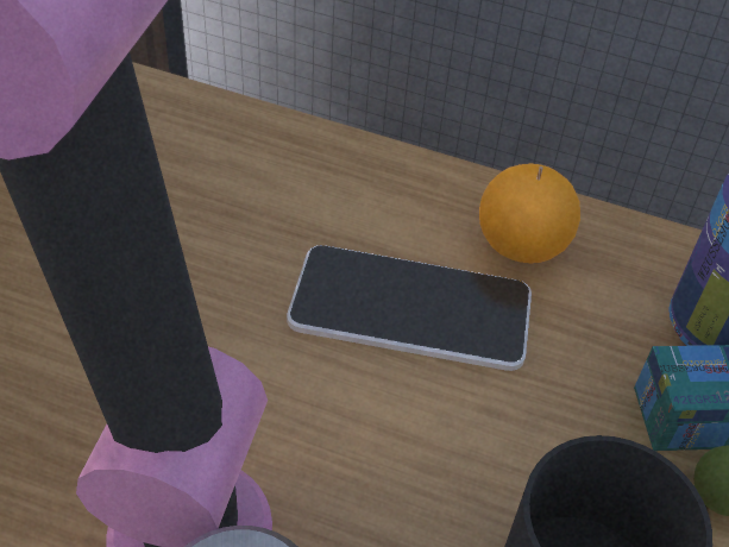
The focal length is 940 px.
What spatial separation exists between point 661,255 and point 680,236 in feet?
0.093

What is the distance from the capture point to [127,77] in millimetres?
285

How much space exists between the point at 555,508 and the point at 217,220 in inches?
12.40

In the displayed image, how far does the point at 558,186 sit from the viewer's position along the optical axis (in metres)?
0.635

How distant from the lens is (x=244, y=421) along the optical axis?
42.4cm

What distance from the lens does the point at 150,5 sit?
0.921ft

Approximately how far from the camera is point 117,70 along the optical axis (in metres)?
0.279

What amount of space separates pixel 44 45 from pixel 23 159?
5.7 centimetres

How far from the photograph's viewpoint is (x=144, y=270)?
12.78 inches

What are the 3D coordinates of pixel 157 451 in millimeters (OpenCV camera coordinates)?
(-84, 73, 391)

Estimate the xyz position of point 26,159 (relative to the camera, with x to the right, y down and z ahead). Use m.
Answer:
(-0.099, -0.033, 0.282)

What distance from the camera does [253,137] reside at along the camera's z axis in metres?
0.748

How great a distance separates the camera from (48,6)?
0.234 m
